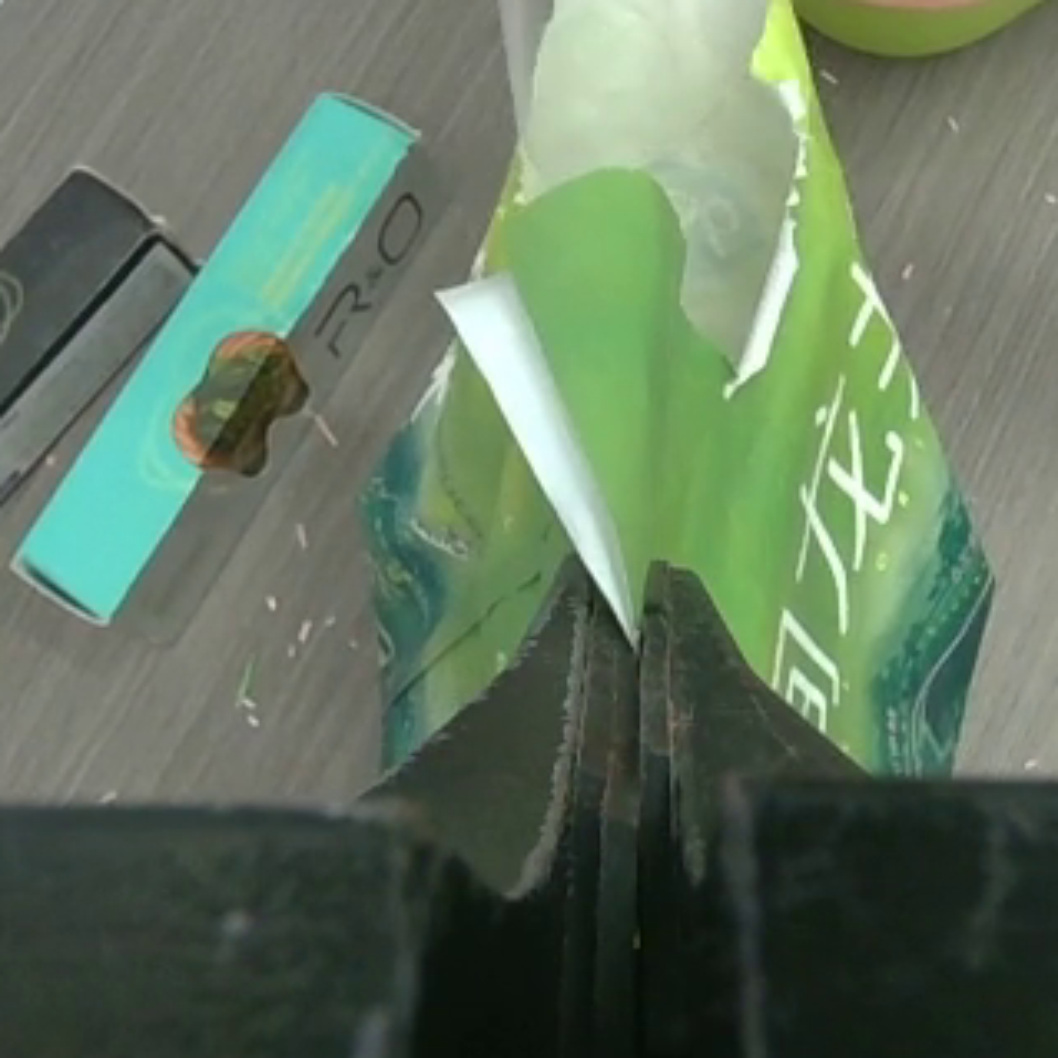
Operator: Tell me which way the teal box at (147, 515) should move sideways to be centred in the frame.
Robot: Right.
Operator: Estimate the width of the teal box at (147, 515): is it above 7 cm?
Robot: No.
